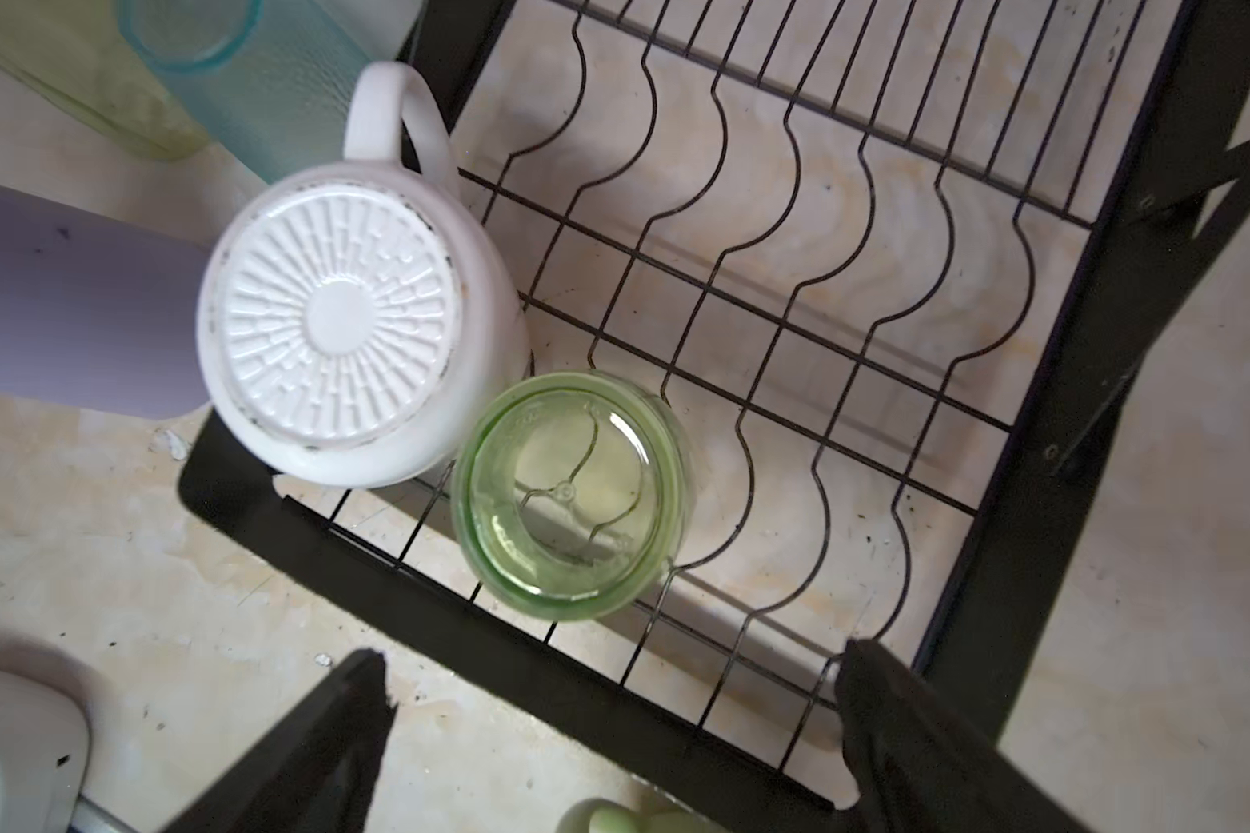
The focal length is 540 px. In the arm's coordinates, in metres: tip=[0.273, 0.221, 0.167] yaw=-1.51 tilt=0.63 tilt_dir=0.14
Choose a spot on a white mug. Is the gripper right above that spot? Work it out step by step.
White mug: pixel (341, 332)
Going straight down, the gripper lands at: (622, 623)
Gap right in the image: about -0.082 m
Gap up in the image: about 0.073 m
Image right, in the arm's axes = (cos(yaw), sin(yaw)) = (cos(-1.51), sin(-1.51)) = (0.061, -0.998)
Image up, in the arm's axes = (-sin(yaw), cos(yaw)) = (0.998, 0.061)
Move = gap right * image right + gap up * image up = -0.082 * (0.061, -0.998) + 0.073 * (0.998, 0.061) = (0.068, 0.086) m
New position = tip + move = (0.273, 0.221) + (0.068, 0.086) = (0.341, 0.307) m
Length of the move = sqrt(0.068^2 + 0.086^2) = 0.110 m
Lined up (within 0.02 m)? 0.110 >= 0.02, so no
